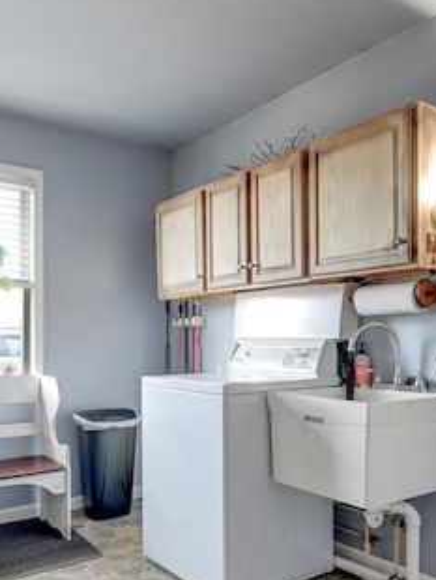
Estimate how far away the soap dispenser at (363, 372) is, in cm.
263.1
